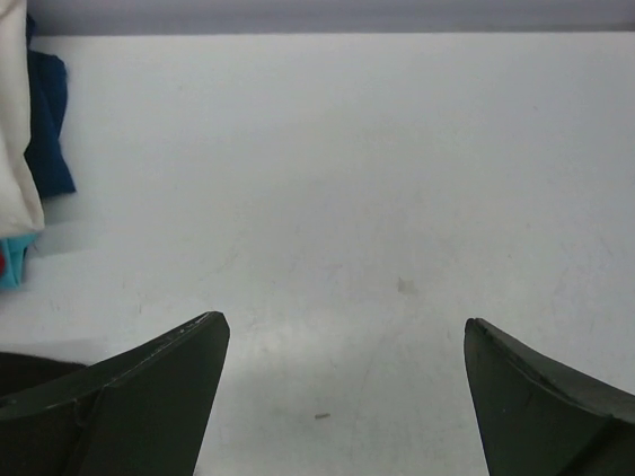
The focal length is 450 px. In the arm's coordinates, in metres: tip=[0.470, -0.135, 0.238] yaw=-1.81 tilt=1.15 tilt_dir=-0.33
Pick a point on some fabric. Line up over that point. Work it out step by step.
Fabric: at (20, 211)
Going straight down, the gripper lands at: (300, 365)
Gap right in the image ~ -0.198 m
Gap up in the image ~ 0.094 m
Image right, in the arm's axes = (cos(yaw), sin(yaw)) = (cos(-1.81), sin(-1.81)) = (-0.237, -0.972)
Image up, in the arm's axes = (-sin(yaw), cos(yaw)) = (0.972, -0.237)
Move = gap right * image right + gap up * image up = -0.198 * (-0.237, -0.972) + 0.094 * (0.972, -0.237) = (0.138, 0.170) m
New position = tip + move = (0.470, -0.135) + (0.138, 0.170) = (0.608, 0.035) m
Length of the move = sqrt(0.138**2 + 0.170**2) = 0.219 m
Lined up to begin with (within 0.02 m)? 0.219 >= 0.02, so no
